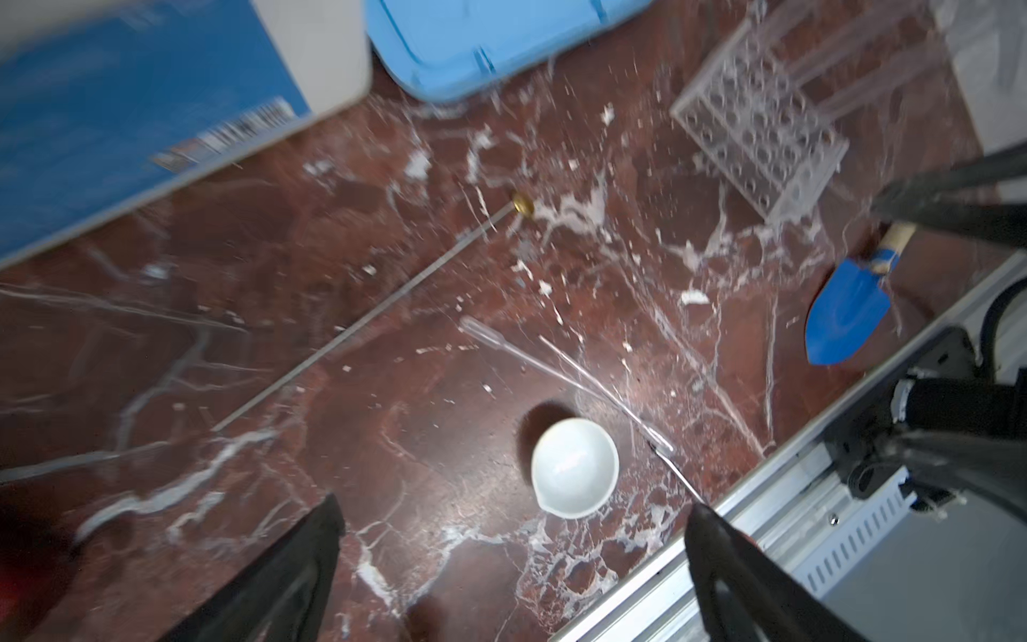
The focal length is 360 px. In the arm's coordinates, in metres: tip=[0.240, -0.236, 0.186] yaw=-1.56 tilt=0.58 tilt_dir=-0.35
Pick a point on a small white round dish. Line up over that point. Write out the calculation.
Small white round dish: pixel (575, 462)
Going straight down, the gripper lands at: (454, 413)
Offset right in the image ≈ 0.088 m
Offset up in the image ≈ -0.036 m
Image right, in the arm's axes = (cos(yaw), sin(yaw)) = (cos(-1.56), sin(-1.56)) = (0.011, -1.000)
Image up, in the arm's axes = (-sin(yaw), cos(yaw)) = (1.000, 0.011)
Move = offset right * image right + offset up * image up = 0.088 * (0.011, -1.000) + (-0.036) * (1.000, 0.011) = (-0.035, -0.088) m
Goal = tip + move = (0.240, -0.236) + (-0.035, -0.088) = (0.205, -0.324) m
Length of the move = sqrt((-0.035)^2 + (-0.088)^2) = 0.095 m
Lined up to begin with (within 0.02 m)? 0.095 >= 0.02, so no
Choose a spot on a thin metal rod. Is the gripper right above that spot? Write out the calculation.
Thin metal rod: pixel (468, 239)
Going straight down, the gripper lands at: (454, 413)
Offset right in the image ≈ 0.009 m
Offset up in the image ≈ 0.118 m
Image right, in the arm's axes = (cos(yaw), sin(yaw)) = (cos(-1.56), sin(-1.56)) = (0.011, -1.000)
Image up, in the arm's axes = (-sin(yaw), cos(yaw)) = (1.000, 0.011)
Move = offset right * image right + offset up * image up = 0.009 * (0.011, -1.000) + 0.118 * (1.000, 0.011) = (0.118, -0.008) m
Goal = tip + move = (0.240, -0.236) + (0.118, -0.008) = (0.358, -0.244) m
Length of the move = sqrt(0.118^2 + (-0.008)^2) = 0.118 m
Lined up (within 0.02 m)? 0.118 >= 0.02, so no
